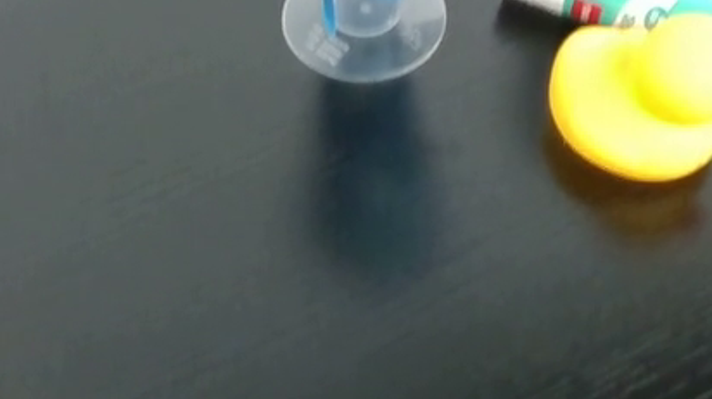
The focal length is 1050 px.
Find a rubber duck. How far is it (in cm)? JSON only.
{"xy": [645, 101], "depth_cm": 27.6}
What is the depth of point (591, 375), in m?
0.261
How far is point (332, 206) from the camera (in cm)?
29.2
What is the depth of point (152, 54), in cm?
32.7
